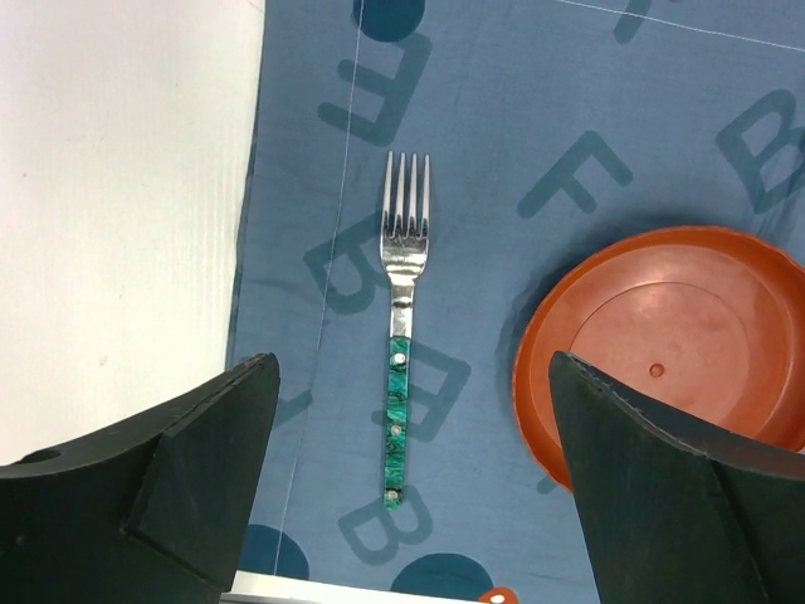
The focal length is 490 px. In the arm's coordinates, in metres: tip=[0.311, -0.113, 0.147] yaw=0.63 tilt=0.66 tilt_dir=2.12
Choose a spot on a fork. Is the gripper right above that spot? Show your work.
Fork: at (404, 233)
Where the gripper would land: (400, 288)
Offset right in the picture ≈ 0.002 m
Offset up in the picture ≈ 0.030 m
Picture right, in the arm's axes = (cos(yaw), sin(yaw)) = (cos(0.63), sin(0.63)) = (0.808, 0.589)
Picture up, in the arm's axes = (-sin(yaw), cos(yaw)) = (-0.589, 0.808)
Move = offset right × picture right + offset up × picture up = 0.002 × (0.808, 0.589) + 0.030 × (-0.589, 0.808) = (-0.016, 0.025) m
Goal = tip + move = (0.311, -0.113) + (-0.016, 0.025) = (0.295, -0.088) m
Length of the move = √((-0.016)² + 0.025²) = 0.030 m
Lined up (within 0.02 m)? 0.030 ≥ 0.02, so no
